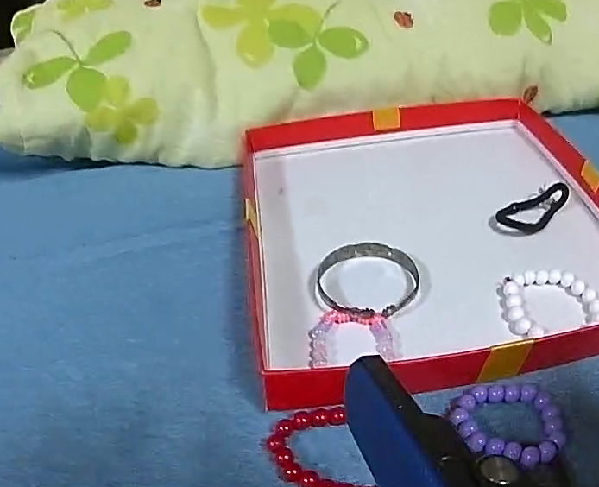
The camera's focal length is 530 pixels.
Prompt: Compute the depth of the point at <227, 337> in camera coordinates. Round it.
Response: about 0.31 metres

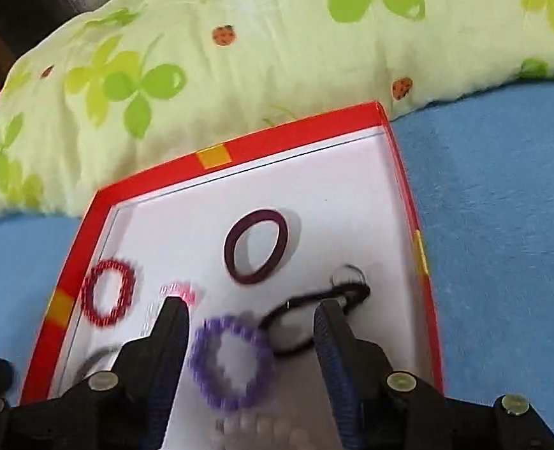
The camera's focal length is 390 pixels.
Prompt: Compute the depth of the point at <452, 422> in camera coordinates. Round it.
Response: about 0.07 metres

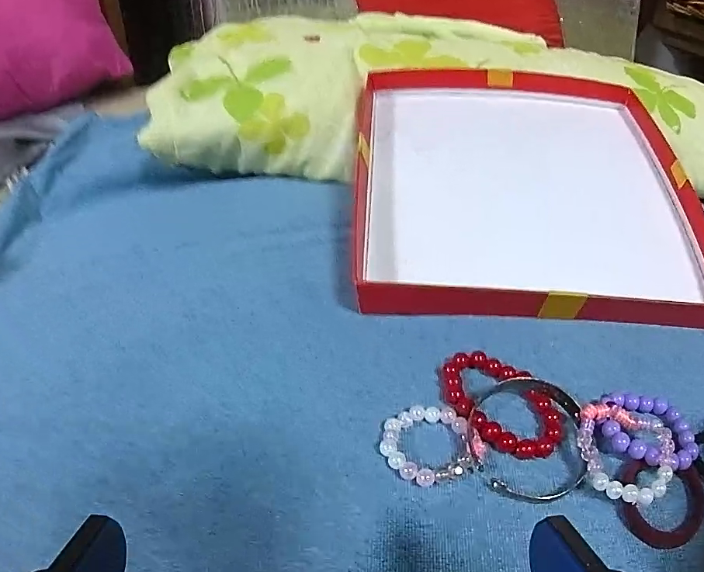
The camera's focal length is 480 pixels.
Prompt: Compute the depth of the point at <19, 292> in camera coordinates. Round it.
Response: about 0.34 metres

